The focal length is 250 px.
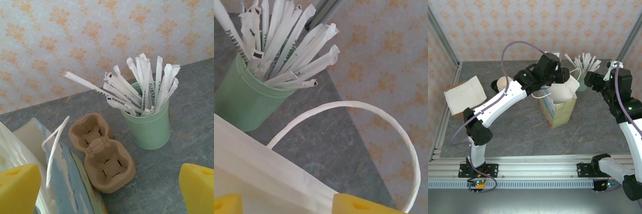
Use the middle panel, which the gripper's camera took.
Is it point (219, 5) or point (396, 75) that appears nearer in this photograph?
point (219, 5)

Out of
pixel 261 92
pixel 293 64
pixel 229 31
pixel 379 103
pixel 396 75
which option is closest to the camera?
pixel 229 31

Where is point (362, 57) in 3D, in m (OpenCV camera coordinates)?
(0.104, -0.127, 0.655)

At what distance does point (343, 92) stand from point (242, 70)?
430 millimetres

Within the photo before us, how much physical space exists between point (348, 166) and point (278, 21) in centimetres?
35.1

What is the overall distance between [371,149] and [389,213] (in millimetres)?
617

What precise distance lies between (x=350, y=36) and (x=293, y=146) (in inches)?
13.56

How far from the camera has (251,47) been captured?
29.2cm

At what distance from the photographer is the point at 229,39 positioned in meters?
0.514

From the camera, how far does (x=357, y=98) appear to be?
0.683m

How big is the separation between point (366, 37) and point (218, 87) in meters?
0.385

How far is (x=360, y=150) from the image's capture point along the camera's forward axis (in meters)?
0.600

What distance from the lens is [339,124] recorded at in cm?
59.8

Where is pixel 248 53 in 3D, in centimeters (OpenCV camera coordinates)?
(-9.0, -6.7, 29.8)

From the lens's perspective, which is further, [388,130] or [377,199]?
[388,130]

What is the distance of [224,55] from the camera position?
0.489m

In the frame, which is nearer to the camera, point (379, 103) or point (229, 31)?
point (229, 31)

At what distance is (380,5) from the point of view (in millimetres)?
597

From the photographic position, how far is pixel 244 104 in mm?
361

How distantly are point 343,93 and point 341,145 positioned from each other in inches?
7.57

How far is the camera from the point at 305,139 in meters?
0.518

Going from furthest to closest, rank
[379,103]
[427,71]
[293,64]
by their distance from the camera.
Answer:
[379,103] > [427,71] > [293,64]

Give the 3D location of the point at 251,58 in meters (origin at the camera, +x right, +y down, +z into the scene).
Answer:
(-0.085, -0.059, 0.293)
